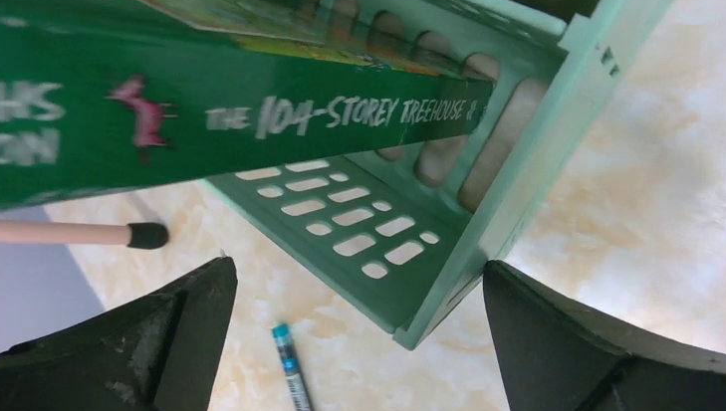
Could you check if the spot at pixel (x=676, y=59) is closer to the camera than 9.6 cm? Nope.
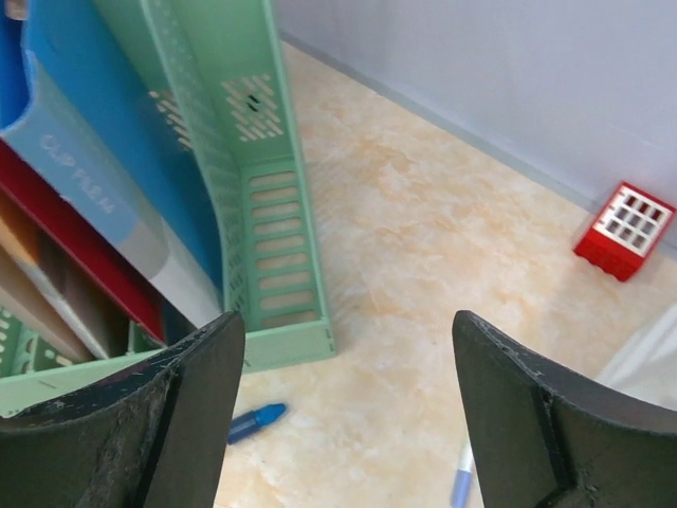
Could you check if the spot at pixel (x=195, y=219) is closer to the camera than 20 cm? Nope.
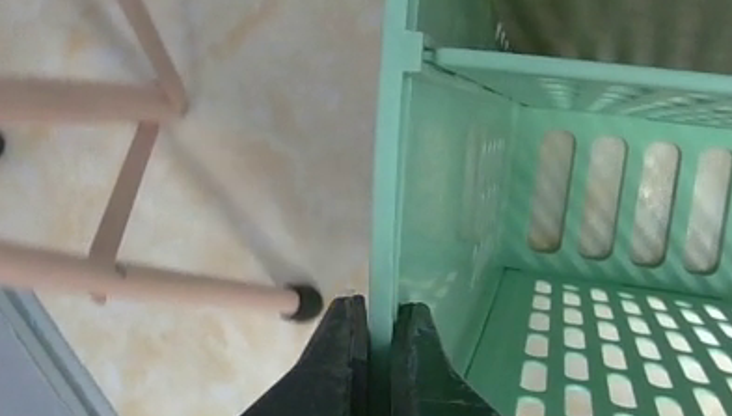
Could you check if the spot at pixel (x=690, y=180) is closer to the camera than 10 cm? Nope.
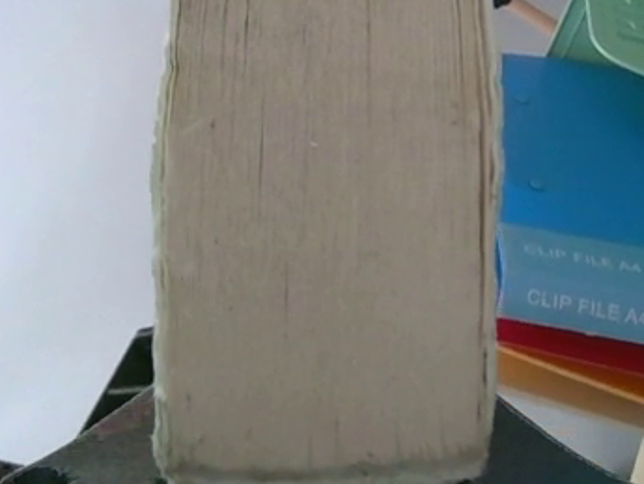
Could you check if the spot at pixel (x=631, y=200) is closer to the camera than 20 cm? Nope.
